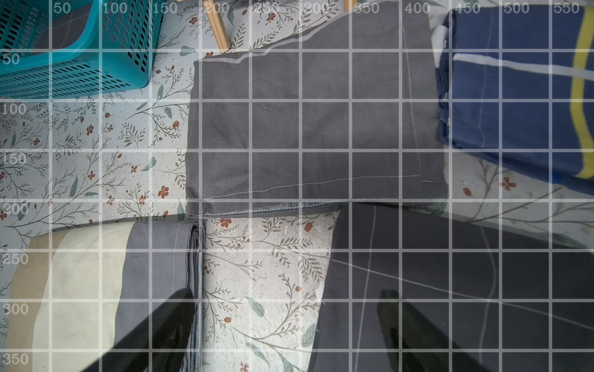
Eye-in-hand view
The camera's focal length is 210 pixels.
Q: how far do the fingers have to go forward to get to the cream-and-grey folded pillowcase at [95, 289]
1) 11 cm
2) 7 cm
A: 1
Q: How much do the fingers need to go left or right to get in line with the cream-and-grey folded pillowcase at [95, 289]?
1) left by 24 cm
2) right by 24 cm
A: 1
